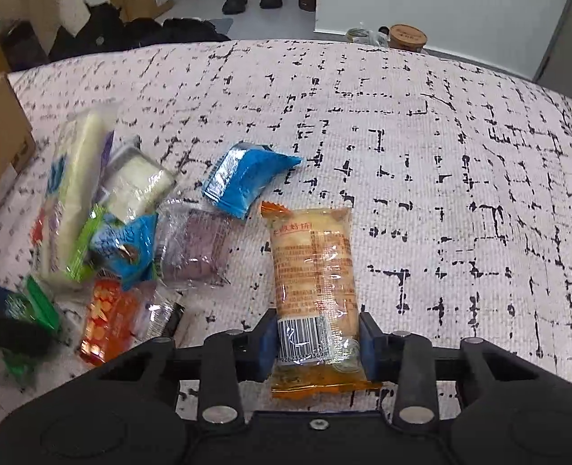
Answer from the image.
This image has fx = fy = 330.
The depth of pixel (449, 86) exceeds that of pixel (85, 463) by 223 millimeters.
The distance separating pixel (404, 59) and pixel (85, 463) is roughly 357 millimeters.
The Euclidean distance from pixel (283, 108) to pixel (502, 261) measures 199 millimeters.
Judging by eye, pixel (390, 191) is 203 millimeters from the camera.
Pixel (496, 42) sits 949 millimeters from the camera.
Between pixel (283, 108) and pixel (502, 261), the object deeper in the scene is pixel (283, 108).
Seen from the camera, pixel (404, 59) lies at a depth of 286 millimeters.
